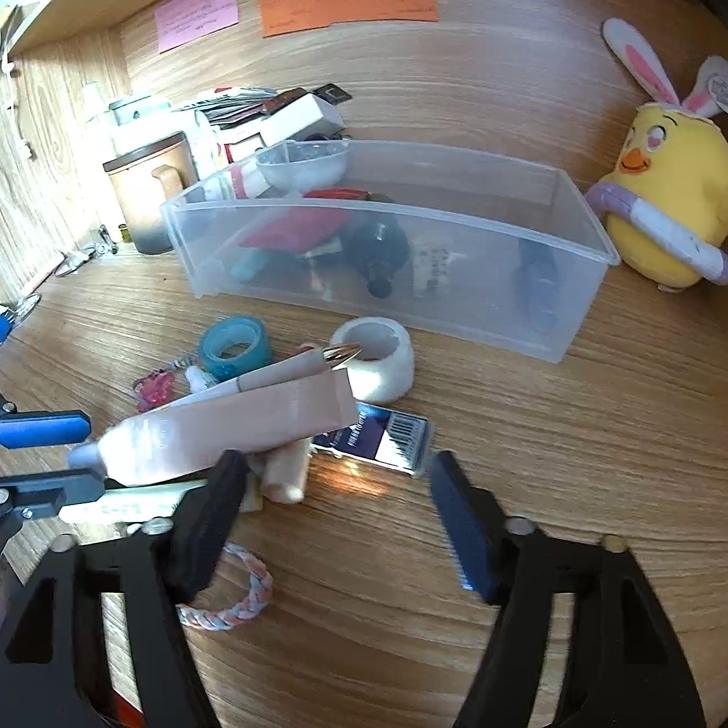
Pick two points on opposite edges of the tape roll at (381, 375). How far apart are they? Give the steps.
Real size ~ 4.3 cm
Edges: (359, 318), (396, 399)
Apparent size = sqrt((396 - 359)**2 + (399 - 318)**2) = 89 px
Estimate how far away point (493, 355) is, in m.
0.175
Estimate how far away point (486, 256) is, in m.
0.139
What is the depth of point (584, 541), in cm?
10.3
